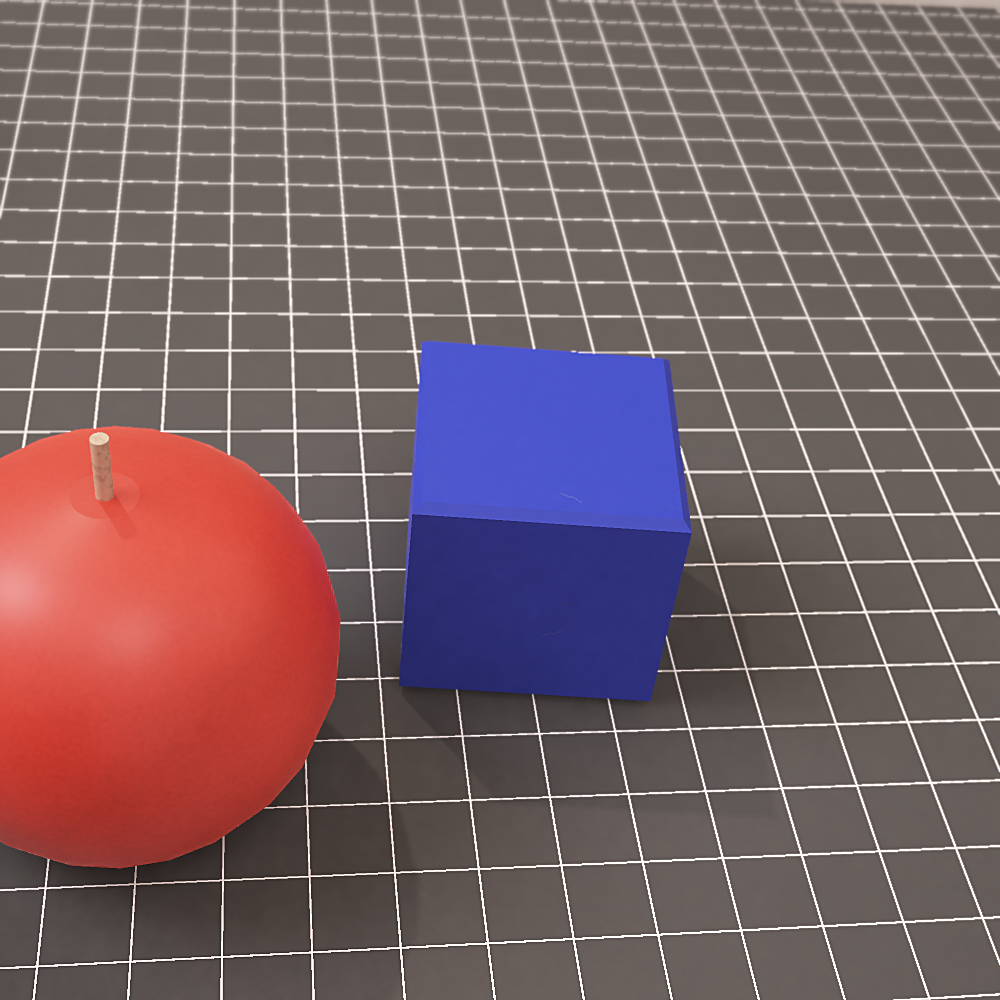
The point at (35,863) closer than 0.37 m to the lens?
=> Yes.
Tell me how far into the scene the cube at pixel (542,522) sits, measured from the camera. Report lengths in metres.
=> 0.246 m.
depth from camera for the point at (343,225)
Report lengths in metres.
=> 0.376 m.
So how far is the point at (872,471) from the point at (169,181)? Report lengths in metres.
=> 0.180 m.
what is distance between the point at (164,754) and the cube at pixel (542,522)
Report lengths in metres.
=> 0.070 m.
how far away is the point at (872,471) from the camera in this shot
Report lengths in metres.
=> 0.328 m.
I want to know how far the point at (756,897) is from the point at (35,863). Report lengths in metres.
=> 0.111 m.
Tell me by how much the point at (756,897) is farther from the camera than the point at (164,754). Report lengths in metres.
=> 0.041 m.
